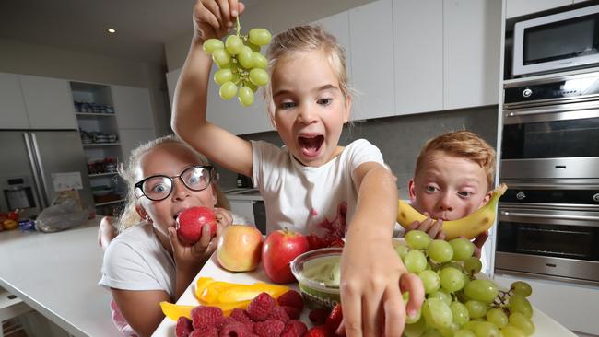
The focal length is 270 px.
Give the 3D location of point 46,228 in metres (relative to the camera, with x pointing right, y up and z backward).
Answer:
(-1.81, -0.43, -1.93)

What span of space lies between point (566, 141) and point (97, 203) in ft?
16.3

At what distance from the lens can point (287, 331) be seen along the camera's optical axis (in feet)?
1.12

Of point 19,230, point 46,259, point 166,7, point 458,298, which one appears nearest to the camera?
point 458,298

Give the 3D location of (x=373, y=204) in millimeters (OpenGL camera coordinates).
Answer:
(101, -50, -370)

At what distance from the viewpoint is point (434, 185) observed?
73 cm

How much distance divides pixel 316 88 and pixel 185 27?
11.1ft

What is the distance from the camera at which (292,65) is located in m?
0.61

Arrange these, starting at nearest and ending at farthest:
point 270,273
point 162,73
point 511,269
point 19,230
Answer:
1. point 270,273
2. point 511,269
3. point 19,230
4. point 162,73

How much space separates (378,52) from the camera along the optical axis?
2.16 m

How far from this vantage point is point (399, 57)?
209 centimetres

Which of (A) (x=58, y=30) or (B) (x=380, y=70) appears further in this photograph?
(A) (x=58, y=30)

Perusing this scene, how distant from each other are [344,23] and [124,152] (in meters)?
3.61

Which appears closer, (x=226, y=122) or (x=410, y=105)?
(x=410, y=105)

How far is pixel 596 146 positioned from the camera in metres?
1.49

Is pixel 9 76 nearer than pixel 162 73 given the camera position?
Yes

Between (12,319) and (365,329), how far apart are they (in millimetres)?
3472

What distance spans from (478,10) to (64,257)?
283cm

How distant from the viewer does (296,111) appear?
2.04 feet

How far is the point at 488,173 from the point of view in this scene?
78 cm

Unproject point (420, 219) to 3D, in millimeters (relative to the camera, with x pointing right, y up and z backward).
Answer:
(270, -114, -604)

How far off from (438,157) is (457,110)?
5.82 feet

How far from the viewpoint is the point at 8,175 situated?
9.78 feet
